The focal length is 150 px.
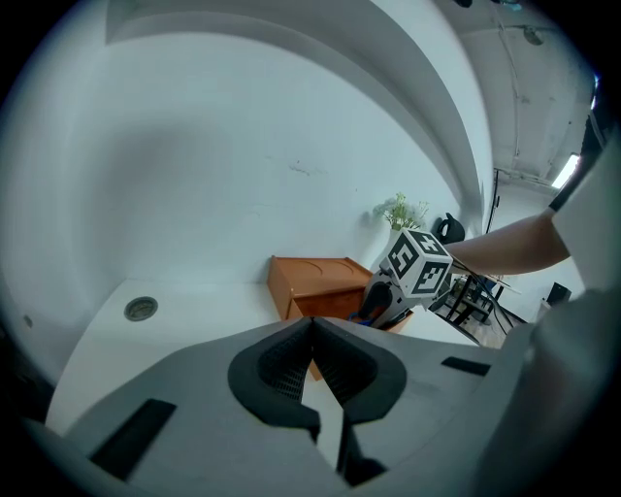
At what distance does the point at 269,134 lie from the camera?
256 millimetres

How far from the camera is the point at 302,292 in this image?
26.8 cm

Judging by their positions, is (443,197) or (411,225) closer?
(411,225)

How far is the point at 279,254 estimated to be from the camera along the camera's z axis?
373 mm

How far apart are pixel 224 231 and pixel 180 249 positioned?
0.360 ft

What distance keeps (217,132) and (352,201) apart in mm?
375

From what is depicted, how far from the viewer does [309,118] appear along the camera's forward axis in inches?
10.78

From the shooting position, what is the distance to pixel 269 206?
0.32 m

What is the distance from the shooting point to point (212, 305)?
266mm

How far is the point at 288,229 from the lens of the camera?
14.07 inches

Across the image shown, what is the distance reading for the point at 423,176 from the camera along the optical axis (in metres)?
0.55

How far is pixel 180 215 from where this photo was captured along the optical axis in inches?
9.36

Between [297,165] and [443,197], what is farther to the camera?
[443,197]

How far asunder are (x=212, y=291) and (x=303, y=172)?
352 millimetres

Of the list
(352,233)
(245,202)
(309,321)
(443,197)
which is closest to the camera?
(309,321)

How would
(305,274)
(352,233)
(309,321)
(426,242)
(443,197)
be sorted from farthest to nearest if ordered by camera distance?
1. (443,197)
2. (352,233)
3. (305,274)
4. (426,242)
5. (309,321)

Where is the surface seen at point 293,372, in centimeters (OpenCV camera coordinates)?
(-1.2, 8.0, 7.8)

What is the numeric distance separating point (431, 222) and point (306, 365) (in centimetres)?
101.4

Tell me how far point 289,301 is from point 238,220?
20.2cm

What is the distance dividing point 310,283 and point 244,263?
0.17 metres

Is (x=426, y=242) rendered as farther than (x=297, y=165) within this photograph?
No

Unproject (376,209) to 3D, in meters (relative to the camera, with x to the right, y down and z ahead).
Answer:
(0.216, -0.131, 0.453)

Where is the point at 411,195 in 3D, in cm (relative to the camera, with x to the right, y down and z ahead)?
(43.9, -23.4, 55.0)
